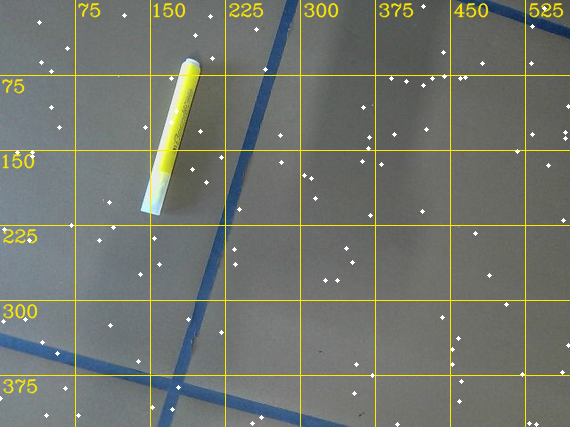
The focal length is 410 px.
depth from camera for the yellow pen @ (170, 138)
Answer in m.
0.339 metres.

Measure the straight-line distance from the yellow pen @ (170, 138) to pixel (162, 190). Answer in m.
0.043 metres.

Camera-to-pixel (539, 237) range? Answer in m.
0.367 metres.

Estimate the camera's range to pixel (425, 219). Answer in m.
0.361 metres.

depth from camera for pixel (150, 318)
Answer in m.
0.344 metres.

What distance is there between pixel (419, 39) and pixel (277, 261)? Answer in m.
0.233 metres.

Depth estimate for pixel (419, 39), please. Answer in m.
0.363 metres.

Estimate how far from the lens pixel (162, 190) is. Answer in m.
0.337 metres.

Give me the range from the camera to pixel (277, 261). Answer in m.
0.352 metres.

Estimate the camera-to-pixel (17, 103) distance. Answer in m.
0.341 metres.

